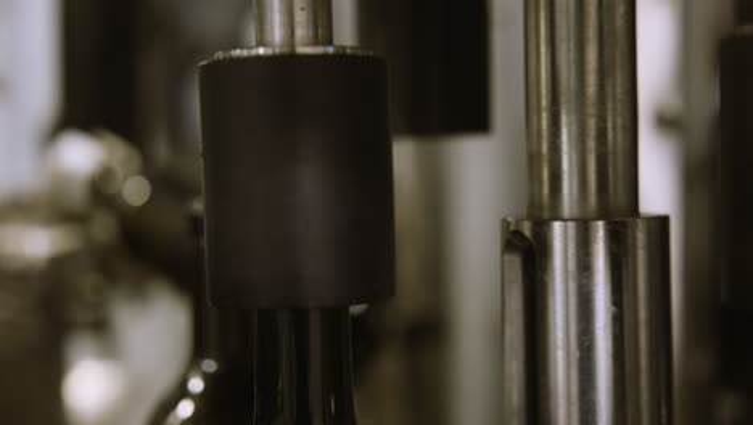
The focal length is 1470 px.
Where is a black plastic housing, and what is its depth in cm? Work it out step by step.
Position in the image: (296, 181)
Edges: (290, 55), (303, 306)
Apparent span = sqrt((303 - 290)**2 + (306 - 55)**2) = 251 px
Physical span ~ 7.6 cm
Depth = focal length * physical span / apparent span = 1470 * 7.6 / 251 = 44.5 cm
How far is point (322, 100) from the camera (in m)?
0.445
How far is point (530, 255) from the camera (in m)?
0.482
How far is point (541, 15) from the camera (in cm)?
48.6
